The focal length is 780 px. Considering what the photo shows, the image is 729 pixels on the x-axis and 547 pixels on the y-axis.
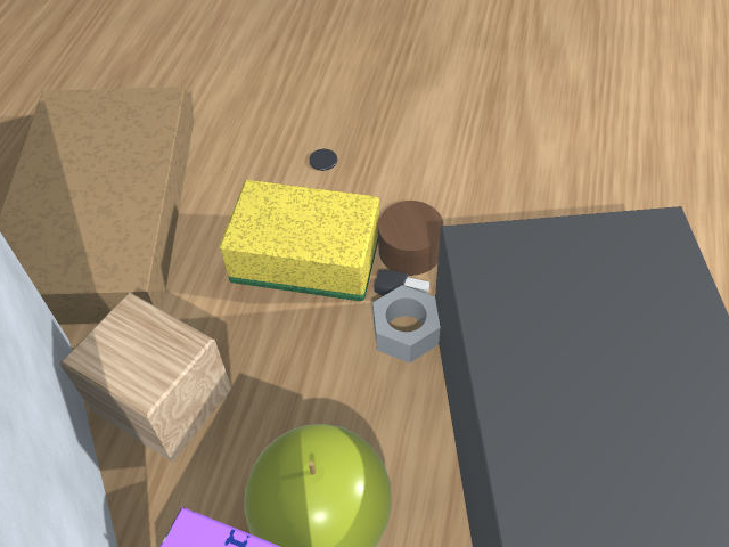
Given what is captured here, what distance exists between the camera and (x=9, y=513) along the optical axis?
0.863ft

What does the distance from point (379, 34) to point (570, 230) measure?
322 mm

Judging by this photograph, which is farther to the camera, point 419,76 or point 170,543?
point 419,76

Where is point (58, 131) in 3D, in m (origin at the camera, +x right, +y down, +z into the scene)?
(-0.215, -0.100, 0.556)

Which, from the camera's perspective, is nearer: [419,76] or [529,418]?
[529,418]

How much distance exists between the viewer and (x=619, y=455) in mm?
343

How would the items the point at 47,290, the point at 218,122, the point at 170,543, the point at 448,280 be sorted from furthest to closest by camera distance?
the point at 218,122 → the point at 47,290 → the point at 448,280 → the point at 170,543

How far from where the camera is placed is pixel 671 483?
1.098 feet

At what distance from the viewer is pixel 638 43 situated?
2.140 ft

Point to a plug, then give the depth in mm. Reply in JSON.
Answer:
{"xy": [395, 280], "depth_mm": 498}

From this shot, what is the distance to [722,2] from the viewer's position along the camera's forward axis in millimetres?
684

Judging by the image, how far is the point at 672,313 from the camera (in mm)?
387

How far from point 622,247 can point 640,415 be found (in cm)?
9.8

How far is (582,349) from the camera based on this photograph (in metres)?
0.376

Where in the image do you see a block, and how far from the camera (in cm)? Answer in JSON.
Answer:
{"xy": [149, 375], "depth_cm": 40.9}

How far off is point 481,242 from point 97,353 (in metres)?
0.213

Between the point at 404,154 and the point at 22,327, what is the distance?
0.997ft

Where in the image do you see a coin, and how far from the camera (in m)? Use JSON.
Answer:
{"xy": [322, 160], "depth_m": 0.578}

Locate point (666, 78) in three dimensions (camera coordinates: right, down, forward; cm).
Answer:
(24.6, -15.9, 62.6)

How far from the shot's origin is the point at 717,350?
37.3 centimetres

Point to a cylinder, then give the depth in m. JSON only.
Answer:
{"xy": [409, 237], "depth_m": 0.500}
